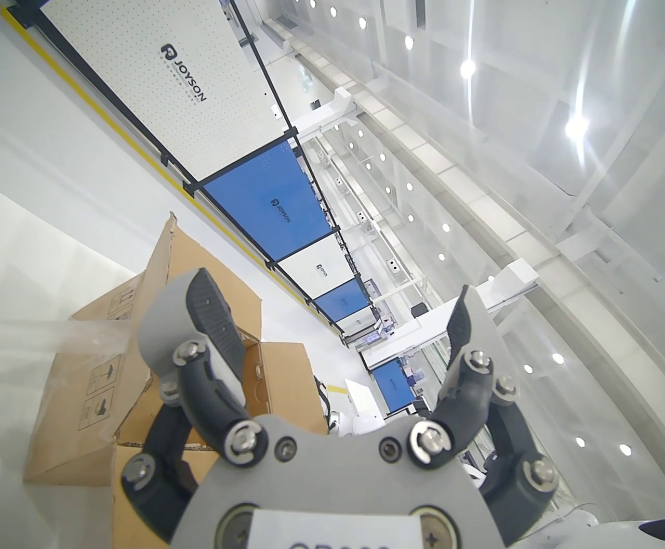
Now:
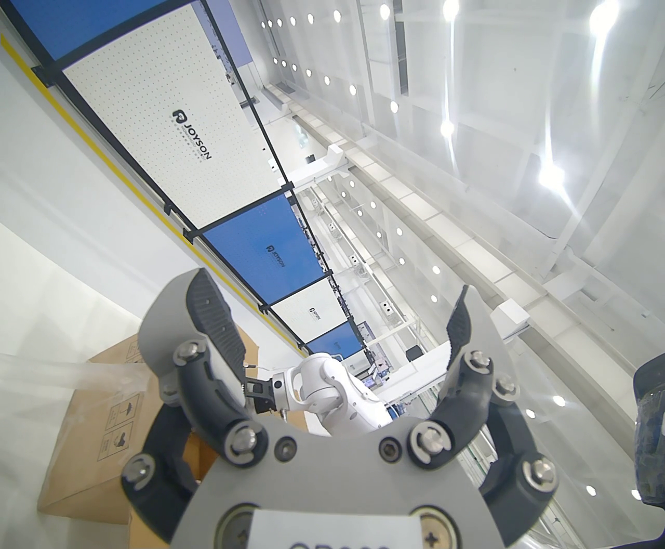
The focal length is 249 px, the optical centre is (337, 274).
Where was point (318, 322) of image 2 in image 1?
[325, 278]
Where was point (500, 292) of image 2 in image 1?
[510, 251]
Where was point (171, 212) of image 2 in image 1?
[169, 163]
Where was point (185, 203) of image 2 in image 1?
[182, 152]
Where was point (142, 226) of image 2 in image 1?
[137, 179]
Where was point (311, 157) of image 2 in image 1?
[317, 102]
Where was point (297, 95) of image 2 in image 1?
[300, 30]
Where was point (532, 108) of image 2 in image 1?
[562, 49]
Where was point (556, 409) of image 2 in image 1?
[554, 366]
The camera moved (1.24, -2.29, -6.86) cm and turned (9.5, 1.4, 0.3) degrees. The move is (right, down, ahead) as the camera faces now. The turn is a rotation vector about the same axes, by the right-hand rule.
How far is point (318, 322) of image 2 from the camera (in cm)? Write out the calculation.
In image 1: (325, 278)
Lens distortion: small
Corrected for the turn = (325, 278) rotated by (-9.5, -1.4, -0.3) degrees = (319, 320)
Disparity in y = 320 - 322 = -2 px, too small to triangulate
Estimated depth ~ 438.8 cm
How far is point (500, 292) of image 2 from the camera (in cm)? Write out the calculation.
In image 1: (510, 251)
Lens distortion: small
Corrected for the turn = (510, 251) rotated by (-9.5, -1.4, -0.3) degrees = (501, 292)
Disparity in x = 501 - 500 = 1 px, too small to triangulate
Estimated depth ~ 489.4 cm
